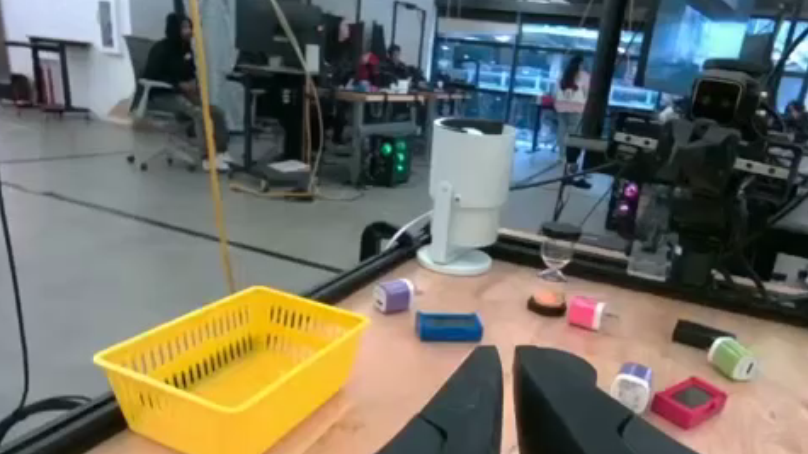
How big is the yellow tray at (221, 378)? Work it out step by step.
Real size: about 16.5 cm
Opposite edges: (131, 428), (366, 326)
Size in the image = sqrt((366 - 131)^2 + (428 - 326)^2) = 256 px
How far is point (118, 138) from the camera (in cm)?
511.2
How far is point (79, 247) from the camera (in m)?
2.796
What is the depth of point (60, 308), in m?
2.175
